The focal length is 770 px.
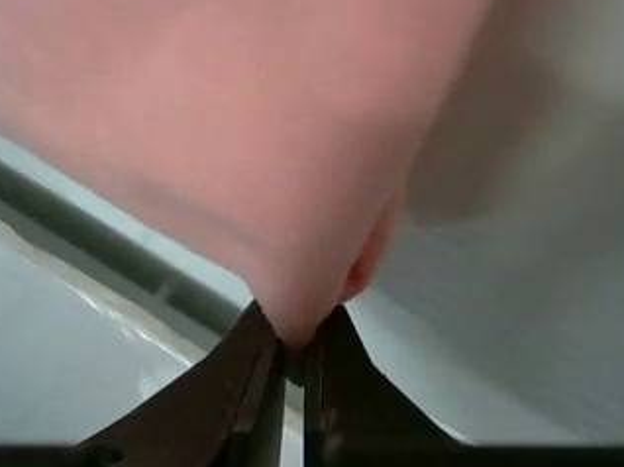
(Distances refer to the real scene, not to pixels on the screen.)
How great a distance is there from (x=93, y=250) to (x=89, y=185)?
2.42 inches

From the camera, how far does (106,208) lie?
0.762ft

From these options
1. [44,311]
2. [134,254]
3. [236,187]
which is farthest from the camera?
[44,311]

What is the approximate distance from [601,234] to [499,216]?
0.018m

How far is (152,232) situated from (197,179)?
0.065 metres

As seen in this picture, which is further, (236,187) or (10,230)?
(10,230)

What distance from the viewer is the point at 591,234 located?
123mm

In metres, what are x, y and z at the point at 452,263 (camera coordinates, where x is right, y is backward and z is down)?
(0.027, -0.149, 0.006)

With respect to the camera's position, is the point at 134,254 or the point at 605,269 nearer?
the point at 605,269

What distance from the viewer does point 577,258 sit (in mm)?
128

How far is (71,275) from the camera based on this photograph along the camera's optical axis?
0.863ft

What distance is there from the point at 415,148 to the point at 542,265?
0.107ft

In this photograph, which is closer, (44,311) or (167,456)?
(167,456)

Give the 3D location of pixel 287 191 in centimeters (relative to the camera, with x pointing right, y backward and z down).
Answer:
(-0.4, -14.2, -0.8)

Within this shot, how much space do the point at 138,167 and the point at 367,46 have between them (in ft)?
0.259

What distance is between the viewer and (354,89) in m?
0.122

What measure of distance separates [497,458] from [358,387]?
0.064m

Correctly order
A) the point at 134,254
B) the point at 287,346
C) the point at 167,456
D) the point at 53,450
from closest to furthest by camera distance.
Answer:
the point at 53,450
the point at 167,456
the point at 287,346
the point at 134,254

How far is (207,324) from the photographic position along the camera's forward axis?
0.241 m

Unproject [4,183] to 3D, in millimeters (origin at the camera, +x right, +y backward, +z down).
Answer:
(-107, -270, -17)

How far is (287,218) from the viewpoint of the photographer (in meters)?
0.144

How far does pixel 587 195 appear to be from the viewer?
0.119 m

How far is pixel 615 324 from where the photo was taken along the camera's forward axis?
0.133 m
